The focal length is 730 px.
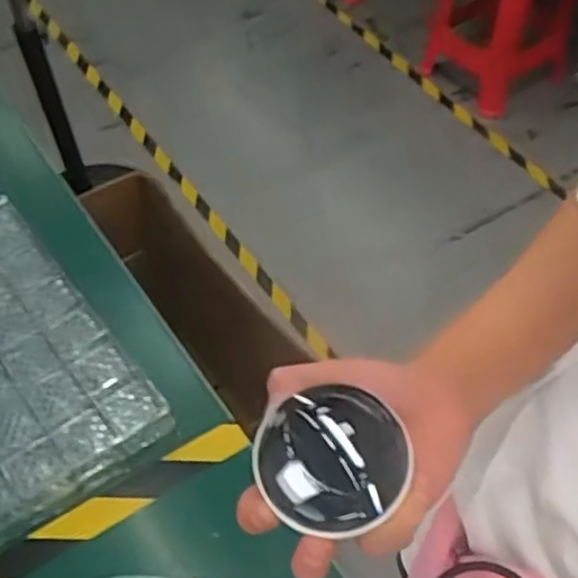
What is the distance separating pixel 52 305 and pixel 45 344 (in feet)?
0.195

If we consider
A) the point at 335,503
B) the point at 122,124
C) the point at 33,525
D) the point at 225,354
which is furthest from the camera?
the point at 122,124

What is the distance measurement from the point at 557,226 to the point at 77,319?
0.638m

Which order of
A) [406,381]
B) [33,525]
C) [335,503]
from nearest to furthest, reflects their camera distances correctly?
[335,503] < [406,381] < [33,525]

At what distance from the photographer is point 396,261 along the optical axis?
2046mm

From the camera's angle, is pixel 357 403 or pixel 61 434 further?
pixel 61 434

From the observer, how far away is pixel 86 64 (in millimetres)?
2738

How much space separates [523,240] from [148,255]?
3.584ft

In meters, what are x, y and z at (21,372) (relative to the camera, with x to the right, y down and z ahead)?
(-0.326, 0.103, 0.885)

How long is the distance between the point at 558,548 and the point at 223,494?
17.17 inches

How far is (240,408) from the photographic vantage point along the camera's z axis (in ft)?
5.854

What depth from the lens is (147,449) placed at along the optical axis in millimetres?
805

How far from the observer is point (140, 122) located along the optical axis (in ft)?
8.538

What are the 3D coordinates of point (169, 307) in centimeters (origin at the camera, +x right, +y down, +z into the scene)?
(-27.3, 4.5, 166.9)

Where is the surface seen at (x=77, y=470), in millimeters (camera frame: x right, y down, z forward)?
(-231, 198, 777)

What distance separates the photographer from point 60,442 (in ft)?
2.652

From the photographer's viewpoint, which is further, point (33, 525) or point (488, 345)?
point (33, 525)

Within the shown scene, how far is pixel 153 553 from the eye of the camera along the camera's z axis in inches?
28.89

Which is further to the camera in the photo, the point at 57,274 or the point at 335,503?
the point at 57,274

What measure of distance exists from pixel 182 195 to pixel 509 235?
3.187 ft

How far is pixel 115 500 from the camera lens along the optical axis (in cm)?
77.8

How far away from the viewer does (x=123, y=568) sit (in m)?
0.721

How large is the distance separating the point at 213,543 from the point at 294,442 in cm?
43.6
